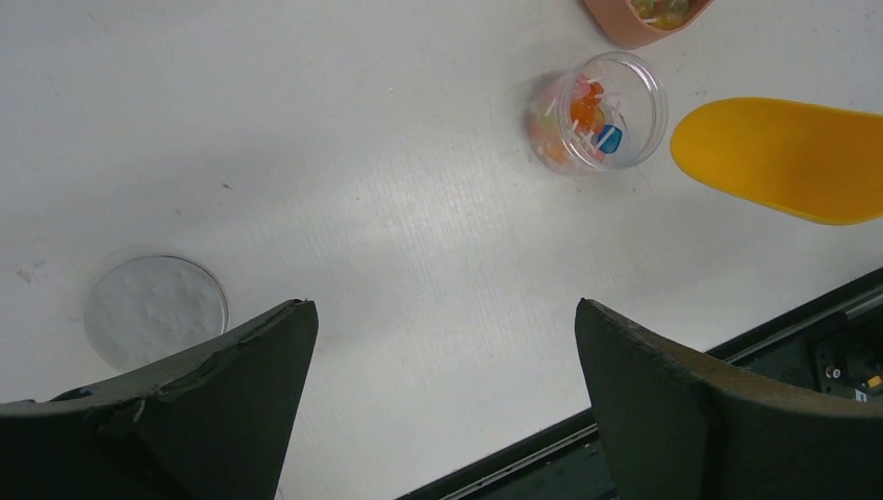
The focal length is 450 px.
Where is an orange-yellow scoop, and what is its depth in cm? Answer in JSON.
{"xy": [786, 153], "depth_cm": 25.3}
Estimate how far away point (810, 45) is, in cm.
43.0
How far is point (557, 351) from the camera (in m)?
0.391
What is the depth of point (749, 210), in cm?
43.0
